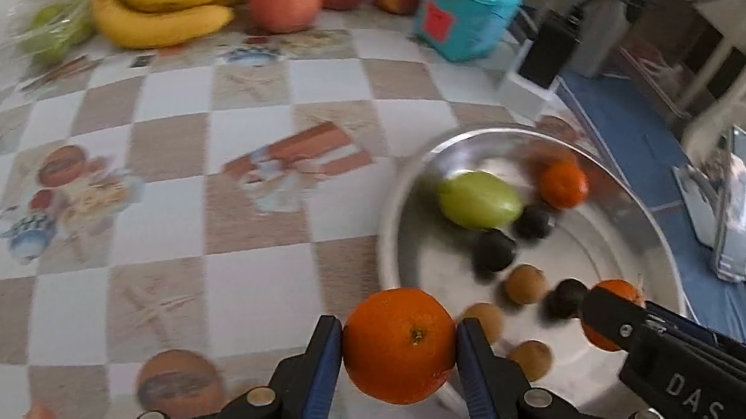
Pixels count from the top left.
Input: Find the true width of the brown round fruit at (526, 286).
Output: I'd estimate 0.026 metres.
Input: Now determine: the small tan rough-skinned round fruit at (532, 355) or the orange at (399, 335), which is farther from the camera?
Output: I think the small tan rough-skinned round fruit.
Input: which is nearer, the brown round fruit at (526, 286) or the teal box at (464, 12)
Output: The brown round fruit is in front.
